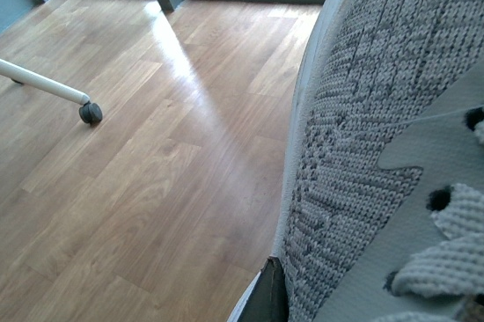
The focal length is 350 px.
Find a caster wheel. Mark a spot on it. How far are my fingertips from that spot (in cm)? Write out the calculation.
Where the fingertips would meet: at (284, 266), depth: about 10.2 cm
Caster wheel: at (90, 113), depth: about 97.6 cm
Ahead = object depth - fingertip depth = 97.6 - 10.2 = 87.4 cm
Right of the fingertips: about -46.5 cm
Down from the fingertips: about -24.4 cm
Total distance = sqrt(ahead^2 + right^2 + down^2) = sqrt(87.4^2 + (-46.5)^2 + (-24.4)^2) = 102.0 cm
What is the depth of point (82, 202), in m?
0.81
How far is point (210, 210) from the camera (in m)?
0.69
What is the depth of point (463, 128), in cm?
6.0
